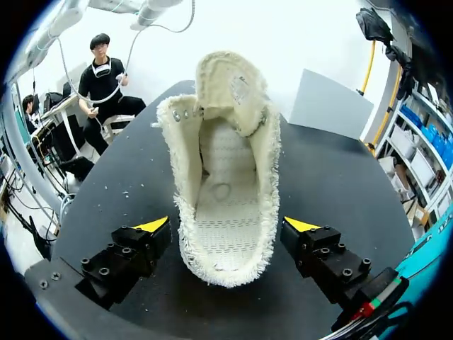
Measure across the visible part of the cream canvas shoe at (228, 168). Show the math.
True span: about 7.6 cm
Edge pixels: (174, 178), (278, 159)
Span in pixels = sqrt((278 - 174)^2 + (178 - 159)^2) = 106 px
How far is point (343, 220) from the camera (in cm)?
14.6
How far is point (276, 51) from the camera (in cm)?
105.6
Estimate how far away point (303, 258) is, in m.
0.066
